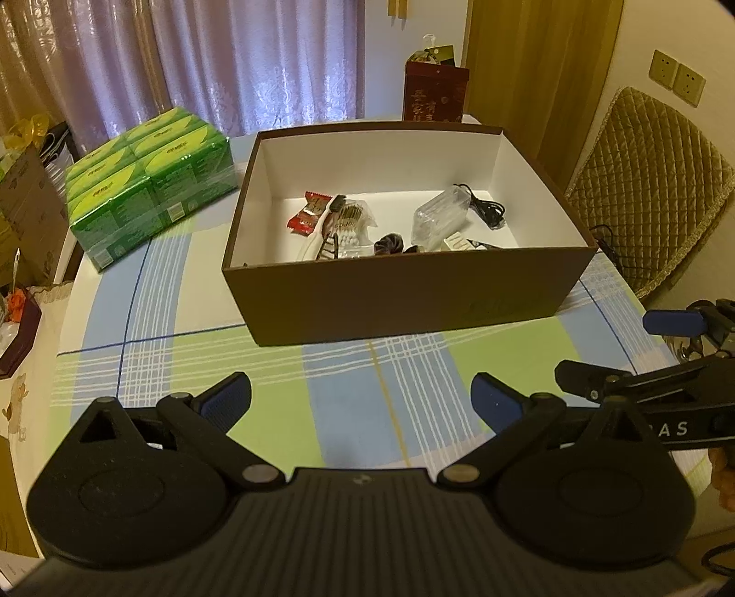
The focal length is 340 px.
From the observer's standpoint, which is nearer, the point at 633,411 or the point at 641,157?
the point at 633,411

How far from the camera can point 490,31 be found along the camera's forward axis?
0.534 metres

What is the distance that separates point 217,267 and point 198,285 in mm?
35

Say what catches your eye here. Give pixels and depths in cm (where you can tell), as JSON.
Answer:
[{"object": "quilted chair", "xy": [653, 202]}, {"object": "red snack packet", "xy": [309, 214], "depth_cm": 42.7}, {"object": "brown cardboard box", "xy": [404, 290], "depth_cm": 28.8}]

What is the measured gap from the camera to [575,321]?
0.353 m

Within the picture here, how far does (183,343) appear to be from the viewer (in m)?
0.338

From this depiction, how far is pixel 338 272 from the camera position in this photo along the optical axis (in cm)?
26.1

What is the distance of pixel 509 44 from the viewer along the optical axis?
22.14 inches

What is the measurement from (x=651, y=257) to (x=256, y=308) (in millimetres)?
892

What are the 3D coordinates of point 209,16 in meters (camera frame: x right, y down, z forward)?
(-0.594, -1.084, 0.911)

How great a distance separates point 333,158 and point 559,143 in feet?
2.574

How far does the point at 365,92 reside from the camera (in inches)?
52.91

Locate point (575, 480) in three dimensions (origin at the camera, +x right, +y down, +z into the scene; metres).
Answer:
(0.042, 0.037, 0.050)

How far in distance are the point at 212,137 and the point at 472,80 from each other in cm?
56.3

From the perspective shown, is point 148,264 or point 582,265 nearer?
point 582,265

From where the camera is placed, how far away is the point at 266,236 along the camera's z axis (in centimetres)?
42.0

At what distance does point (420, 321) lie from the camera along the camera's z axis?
1.080 feet
